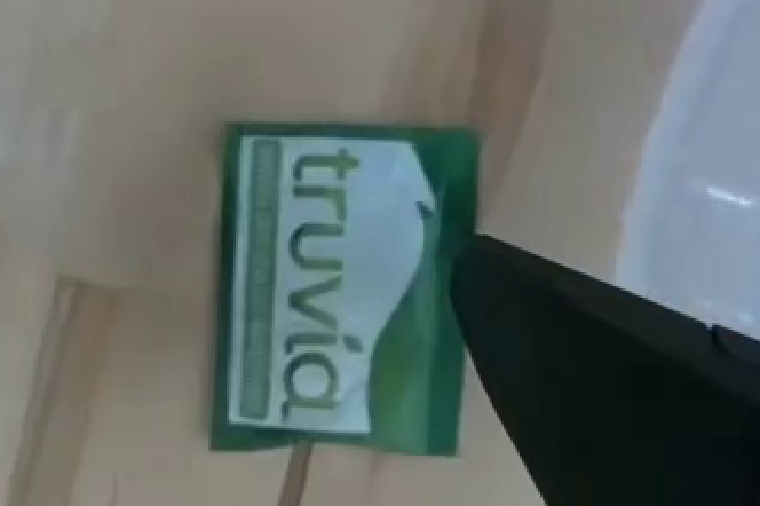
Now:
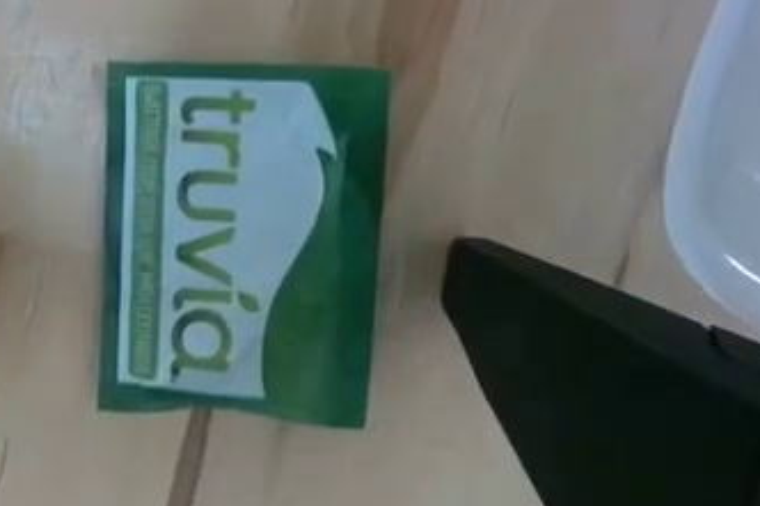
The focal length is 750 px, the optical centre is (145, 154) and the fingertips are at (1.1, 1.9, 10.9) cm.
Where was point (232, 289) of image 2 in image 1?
[338, 333]
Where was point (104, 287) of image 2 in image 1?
[217, 334]
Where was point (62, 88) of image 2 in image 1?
[181, 146]
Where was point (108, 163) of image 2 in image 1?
[224, 218]
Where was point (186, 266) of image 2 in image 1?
[297, 312]
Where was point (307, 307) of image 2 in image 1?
[407, 347]
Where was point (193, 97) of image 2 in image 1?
[304, 155]
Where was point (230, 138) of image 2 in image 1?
[337, 193]
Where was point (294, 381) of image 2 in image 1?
[393, 415]
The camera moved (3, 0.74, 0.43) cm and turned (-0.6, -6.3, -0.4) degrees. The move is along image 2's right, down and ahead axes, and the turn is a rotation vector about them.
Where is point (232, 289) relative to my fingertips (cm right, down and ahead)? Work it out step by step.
Same point in image 1: (338, 333)
Lens distortion: small
Without the rotation = (338, 333) rotated by (0.6, 6.3, 0.4) degrees = (427, 333)
Shift in x = 427 - 232 = 195 px
Pixels from centre = 427 - 145 = 282 px
Depth = (focal length × move right - pixels from centre × move ahead) / shift = (750 × 3 - 282 × 0.43) / 195 = (2250 - 121.26) / 195 = 2128.74 / 195 = 10.9 cm
Right of the camera = (x - centre x) × depth / focal length = (232 - 145) × 10.9 / 750 = 1.3 cm
Down from the camera = (y - centre y) × depth / focal length = (289 - 154) × 10.9 / 750 = 2.0 cm
From the fingertips = (right, down, depth) - fingertips = (1.3, 2.0, 10.9) - (1.1, 1.9, 10.9) = (0.2, 0.1, 0.0) cm
Between the fingers? yes
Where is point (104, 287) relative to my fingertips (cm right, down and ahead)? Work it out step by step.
Same point in image 1: (217, 334)
Lens distortion: small
Without the rotation = (217, 334) rotated by (0.6, 6.3, 0.4) degrees = (300, 329)
Shift in x = 300 - 104 = 196 px
Pixels from centre = 300 - 145 = 155 px
Depth = (focal length × move right - pixels from centre × move ahead) / shift = (750 × 3 - 155 × 0.43) / 196 = (2250 - 66.65) / 196 = 2183.35 / 196 = 11.1 cm
Right of the camera = (x - centre x) × depth / focal length = (104 - 145) × 11.1 / 750 = -0.6 cm
Down from the camera = (y - centre y) × depth / focal length = (287 - 154) × 11.1 / 750 = 2.0 cm
From the fingertips = (right, down, depth) - fingertips = (-0.6, 2.0, 11.1) - (1.1, 1.9, 10.9) = (-1.7, 0.1, 0.2) cm
Between the fingers? yes
